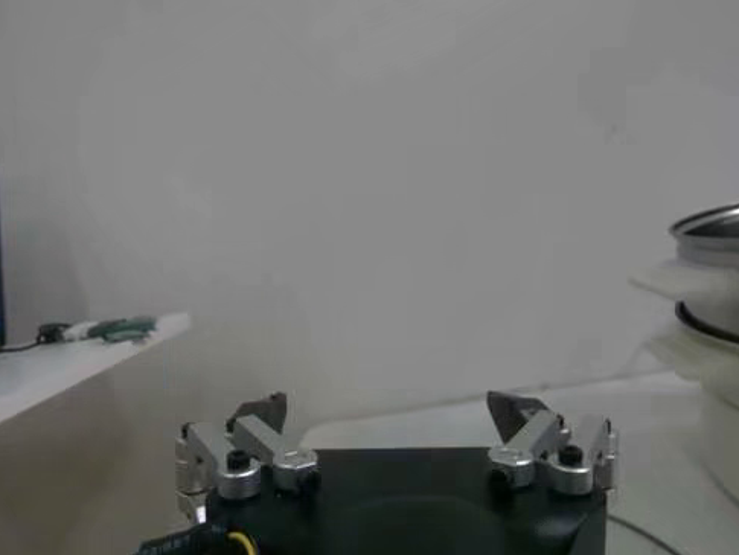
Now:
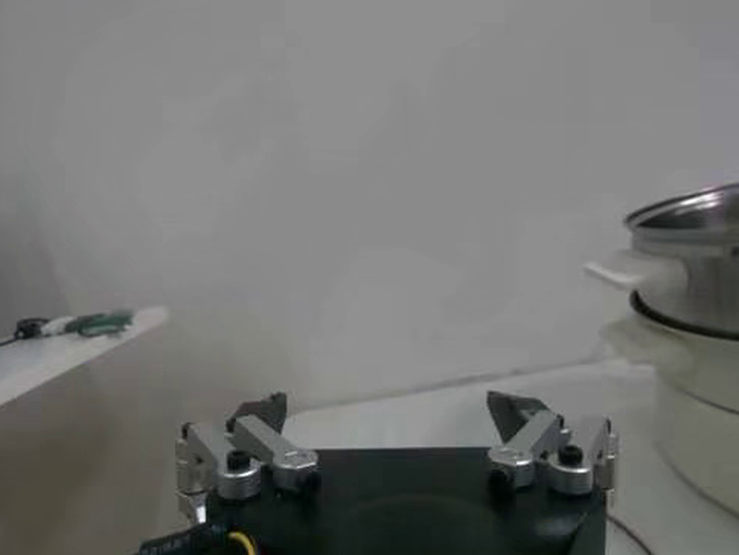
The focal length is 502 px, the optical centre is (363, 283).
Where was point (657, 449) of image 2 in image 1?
[700, 468]
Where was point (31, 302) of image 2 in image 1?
[53, 306]
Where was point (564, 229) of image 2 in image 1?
[595, 238]
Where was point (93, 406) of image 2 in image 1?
[111, 412]
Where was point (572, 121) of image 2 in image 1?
[604, 127]
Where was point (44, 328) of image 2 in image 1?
[67, 333]
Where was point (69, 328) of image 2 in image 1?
[92, 333]
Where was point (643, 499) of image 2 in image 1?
[690, 522]
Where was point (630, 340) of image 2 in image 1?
[675, 353]
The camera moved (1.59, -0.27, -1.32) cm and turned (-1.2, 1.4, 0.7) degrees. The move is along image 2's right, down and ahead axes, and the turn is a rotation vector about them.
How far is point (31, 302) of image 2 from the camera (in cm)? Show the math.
Match in image 1: (53, 306)
Lens distortion: small
With the camera's turn undone = (53, 306) rotated by (1.2, -1.4, -0.7) degrees = (36, 300)
Shift in x = 36 − 31 = 5 px, too small to triangulate
Depth ≈ 78.8 cm
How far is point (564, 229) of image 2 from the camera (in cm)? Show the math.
Match in image 1: (595, 238)
Lens distortion: small
With the camera's turn undone = (595, 238) rotated by (1.2, -1.4, -0.7) degrees = (580, 225)
Shift in x = 580 − 564 = 16 px
Pixels from centre = 580 − 363 = 217 px
Depth = (focal length × move right − pixels from centre × move ahead) / shift = (502 × 1.59 − 217 × (-1.32)) / 16 = (798.18 − (-286.44)) / 16 = 1084.62 / 16 = 67.8 cm
